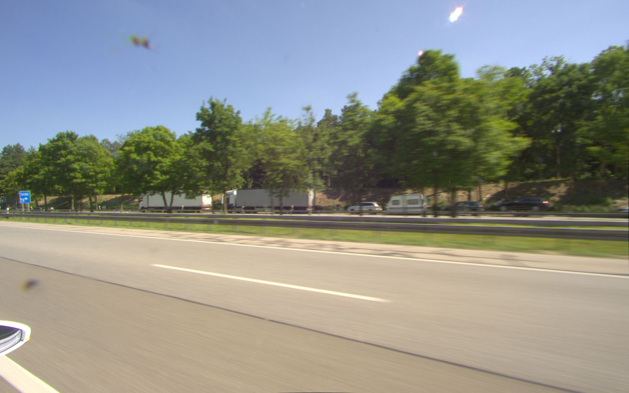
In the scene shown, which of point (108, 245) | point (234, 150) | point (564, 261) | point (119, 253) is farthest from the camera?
point (234, 150)

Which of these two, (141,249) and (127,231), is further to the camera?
(127,231)

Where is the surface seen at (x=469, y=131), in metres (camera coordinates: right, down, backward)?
(8.98, -3.96, -18.68)

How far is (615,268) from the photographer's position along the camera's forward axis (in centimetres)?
736

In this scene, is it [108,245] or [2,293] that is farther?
[108,245]

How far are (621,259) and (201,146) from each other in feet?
103

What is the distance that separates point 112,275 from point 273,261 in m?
3.59

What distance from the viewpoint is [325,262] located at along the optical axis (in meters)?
8.15

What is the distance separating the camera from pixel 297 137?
116ft

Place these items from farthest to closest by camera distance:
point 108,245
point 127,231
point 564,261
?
point 127,231
point 108,245
point 564,261

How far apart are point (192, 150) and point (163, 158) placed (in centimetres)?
688

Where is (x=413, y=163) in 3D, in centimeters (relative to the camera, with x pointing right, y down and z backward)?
(748, -285, -2443)

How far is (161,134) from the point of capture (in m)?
35.6

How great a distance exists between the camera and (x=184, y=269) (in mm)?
7393

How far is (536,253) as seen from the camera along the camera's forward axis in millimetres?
9522

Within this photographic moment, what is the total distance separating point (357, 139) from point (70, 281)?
67.3ft

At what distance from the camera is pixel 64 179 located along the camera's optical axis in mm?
43900

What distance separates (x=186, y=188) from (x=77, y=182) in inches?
561

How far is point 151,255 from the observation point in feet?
30.7

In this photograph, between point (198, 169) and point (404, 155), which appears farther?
point (198, 169)

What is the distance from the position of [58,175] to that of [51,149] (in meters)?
3.80

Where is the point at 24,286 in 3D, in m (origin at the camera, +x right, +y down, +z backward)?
(-5.29, 1.47, -5.86)

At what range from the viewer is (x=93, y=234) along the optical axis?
1591 centimetres
